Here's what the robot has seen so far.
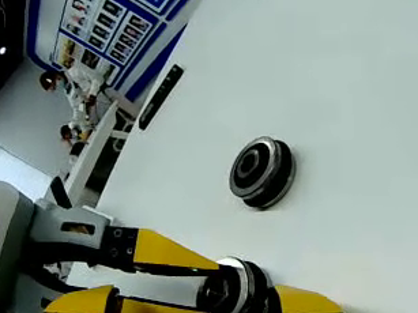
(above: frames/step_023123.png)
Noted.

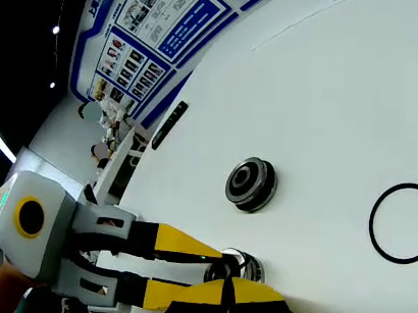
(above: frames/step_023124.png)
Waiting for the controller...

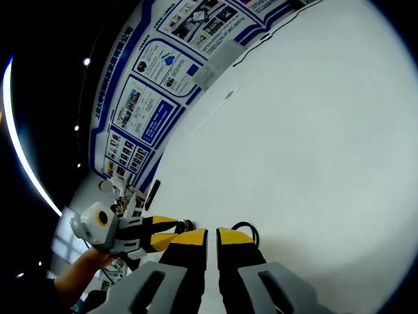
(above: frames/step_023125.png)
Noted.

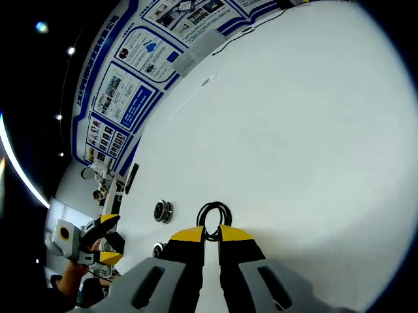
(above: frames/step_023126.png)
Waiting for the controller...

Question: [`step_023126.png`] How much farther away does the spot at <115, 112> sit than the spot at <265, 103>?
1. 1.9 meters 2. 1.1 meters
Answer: 1.

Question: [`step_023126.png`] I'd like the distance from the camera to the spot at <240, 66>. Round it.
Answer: 0.3 meters

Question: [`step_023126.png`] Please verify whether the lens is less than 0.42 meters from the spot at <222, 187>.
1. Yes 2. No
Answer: 1.

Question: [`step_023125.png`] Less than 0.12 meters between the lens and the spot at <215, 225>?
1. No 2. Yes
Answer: 1.

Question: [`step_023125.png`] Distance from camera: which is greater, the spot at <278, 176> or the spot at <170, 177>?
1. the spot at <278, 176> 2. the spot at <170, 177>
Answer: 2.

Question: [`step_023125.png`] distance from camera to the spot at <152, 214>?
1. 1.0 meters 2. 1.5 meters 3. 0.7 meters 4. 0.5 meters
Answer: 4.

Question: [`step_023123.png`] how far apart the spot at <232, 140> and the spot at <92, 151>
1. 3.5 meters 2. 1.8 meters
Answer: 2.

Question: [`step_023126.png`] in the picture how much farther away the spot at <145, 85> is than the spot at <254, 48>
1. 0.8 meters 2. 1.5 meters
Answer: 2.

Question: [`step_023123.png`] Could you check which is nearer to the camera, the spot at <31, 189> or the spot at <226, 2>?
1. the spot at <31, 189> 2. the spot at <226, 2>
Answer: 2.

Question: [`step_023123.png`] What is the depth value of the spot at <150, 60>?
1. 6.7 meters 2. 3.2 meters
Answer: 2.

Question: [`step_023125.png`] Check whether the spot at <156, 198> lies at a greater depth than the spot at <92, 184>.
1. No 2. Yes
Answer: 1.

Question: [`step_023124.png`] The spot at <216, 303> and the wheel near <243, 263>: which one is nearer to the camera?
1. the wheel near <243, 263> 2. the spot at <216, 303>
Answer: 2.

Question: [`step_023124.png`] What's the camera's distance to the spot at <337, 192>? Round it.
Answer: 0.1 meters

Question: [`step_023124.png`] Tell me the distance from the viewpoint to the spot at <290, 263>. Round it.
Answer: 0.1 meters

